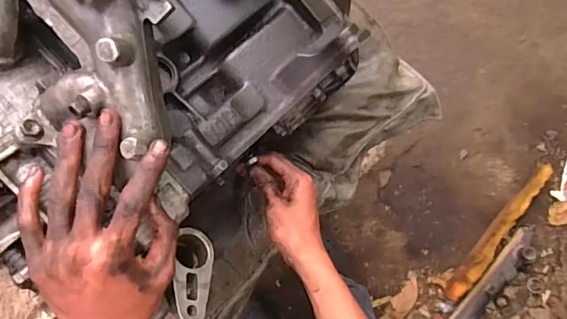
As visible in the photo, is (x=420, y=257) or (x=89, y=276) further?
(x=420, y=257)

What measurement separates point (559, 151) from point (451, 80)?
1.111 ft

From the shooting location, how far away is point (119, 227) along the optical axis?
0.963 feet

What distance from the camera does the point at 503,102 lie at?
117.0cm

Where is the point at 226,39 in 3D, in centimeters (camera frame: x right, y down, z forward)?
(-5.5, -11.5, 45.2)

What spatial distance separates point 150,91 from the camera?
0.325 m

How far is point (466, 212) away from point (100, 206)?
1042mm

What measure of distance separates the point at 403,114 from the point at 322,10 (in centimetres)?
24.5

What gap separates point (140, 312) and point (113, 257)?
56 mm

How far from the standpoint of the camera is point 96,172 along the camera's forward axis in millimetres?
306

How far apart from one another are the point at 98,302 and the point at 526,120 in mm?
1156

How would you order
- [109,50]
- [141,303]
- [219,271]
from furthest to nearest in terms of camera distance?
[219,271]
[141,303]
[109,50]

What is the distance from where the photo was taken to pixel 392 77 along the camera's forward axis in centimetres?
61.4

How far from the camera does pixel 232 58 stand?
444 mm

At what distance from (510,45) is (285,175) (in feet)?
3.125

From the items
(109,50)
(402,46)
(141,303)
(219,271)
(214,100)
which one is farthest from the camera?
(402,46)

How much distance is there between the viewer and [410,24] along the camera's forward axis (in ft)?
3.754

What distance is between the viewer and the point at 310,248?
1.507 ft

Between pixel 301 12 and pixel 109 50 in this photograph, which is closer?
pixel 109 50

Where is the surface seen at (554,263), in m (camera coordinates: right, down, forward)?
(0.679, 0.261, 1.113)

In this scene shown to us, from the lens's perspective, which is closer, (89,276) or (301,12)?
(89,276)

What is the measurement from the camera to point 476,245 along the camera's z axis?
112.2 cm

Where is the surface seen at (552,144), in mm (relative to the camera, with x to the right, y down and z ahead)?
(690, -37, 1160)
